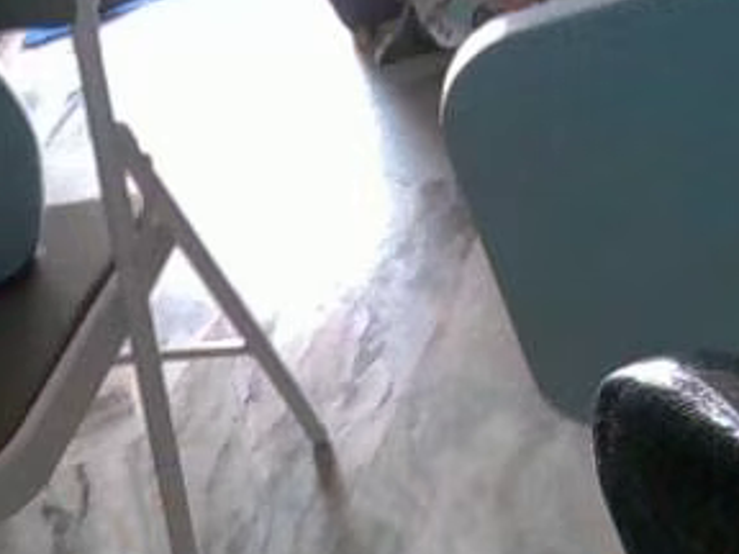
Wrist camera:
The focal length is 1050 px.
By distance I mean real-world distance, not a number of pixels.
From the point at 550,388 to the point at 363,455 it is 26.8 inches.
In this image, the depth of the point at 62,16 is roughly 30.0 inches.
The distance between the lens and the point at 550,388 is 17.5 inches.
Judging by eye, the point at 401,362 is 47.2 inches from the camera.
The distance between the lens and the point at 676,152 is 15.5 inches.
